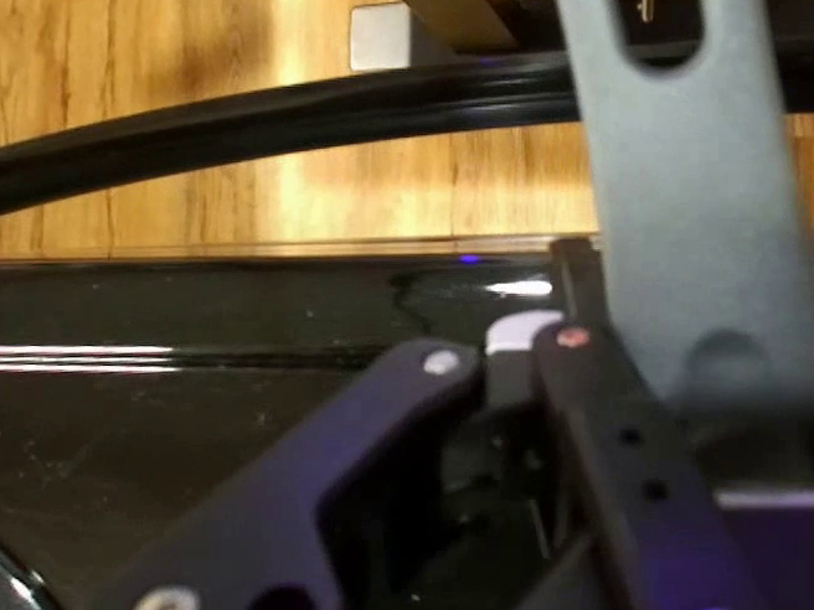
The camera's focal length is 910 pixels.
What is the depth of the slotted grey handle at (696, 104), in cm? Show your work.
Real size ≈ 2.8 cm
Edge pixels: (587, 130), (778, 86)
Size in pixels = √((778 − 587)² + (130 − 86)²) = 196 px
Distance from the camera = focal length × real size ÷ size in pixels = 910 × 2.8 ÷ 196 = 13.0 cm
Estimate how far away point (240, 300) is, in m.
0.228
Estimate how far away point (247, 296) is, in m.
0.227
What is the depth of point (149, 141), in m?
0.315
